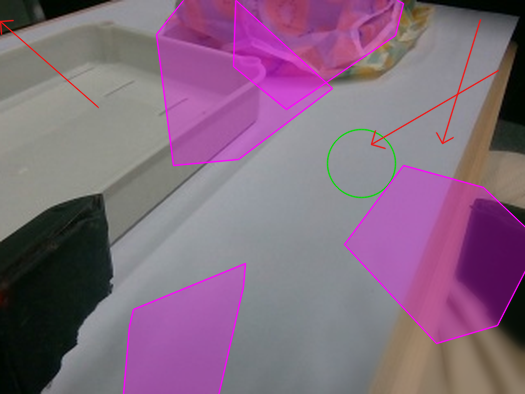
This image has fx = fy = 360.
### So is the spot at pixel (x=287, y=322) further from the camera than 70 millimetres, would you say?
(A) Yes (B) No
(A)

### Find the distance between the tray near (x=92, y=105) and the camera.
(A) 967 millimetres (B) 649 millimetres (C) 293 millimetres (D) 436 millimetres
(C)

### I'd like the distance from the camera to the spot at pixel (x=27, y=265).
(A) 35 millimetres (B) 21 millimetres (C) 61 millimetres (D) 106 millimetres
(C)

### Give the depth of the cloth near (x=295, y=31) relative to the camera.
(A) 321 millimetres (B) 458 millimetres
(A)

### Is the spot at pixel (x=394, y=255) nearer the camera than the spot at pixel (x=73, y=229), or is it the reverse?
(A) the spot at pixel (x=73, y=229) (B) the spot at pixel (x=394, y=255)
(A)

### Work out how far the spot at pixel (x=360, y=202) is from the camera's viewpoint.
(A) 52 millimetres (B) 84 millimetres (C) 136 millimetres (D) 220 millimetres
(D)

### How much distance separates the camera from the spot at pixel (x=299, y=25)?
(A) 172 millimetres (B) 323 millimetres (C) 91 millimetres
(B)

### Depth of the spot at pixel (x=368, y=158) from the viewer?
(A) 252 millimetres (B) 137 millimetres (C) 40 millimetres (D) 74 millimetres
(A)

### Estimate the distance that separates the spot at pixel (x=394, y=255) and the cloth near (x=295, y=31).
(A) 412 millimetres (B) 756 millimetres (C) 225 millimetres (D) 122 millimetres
(C)

